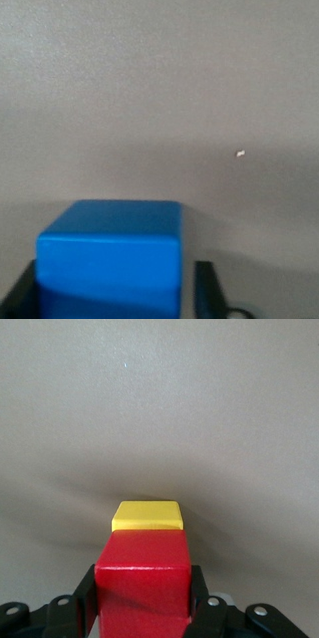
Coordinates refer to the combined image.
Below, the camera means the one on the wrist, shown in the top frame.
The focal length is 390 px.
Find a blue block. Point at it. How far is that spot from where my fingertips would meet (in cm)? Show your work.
Where the fingertips would meet: pixel (125, 281), depth ≈ 16.4 cm
Blue block: pixel (110, 283), depth ≈ 12.5 cm
Ahead = object depth - fingertip depth = 12.5 - 16.4 = -3.9 cm
Right of the fingertips ≈ -0.2 cm
Down from the fingertips ≈ -1.3 cm
Distance = √(ahead² + right² + down²) = √((-3.9)² + (-0.2)² + (-1.3)²) = 4.1 cm
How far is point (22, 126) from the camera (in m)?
0.18
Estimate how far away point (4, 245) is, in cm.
18.3
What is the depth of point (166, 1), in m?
0.17
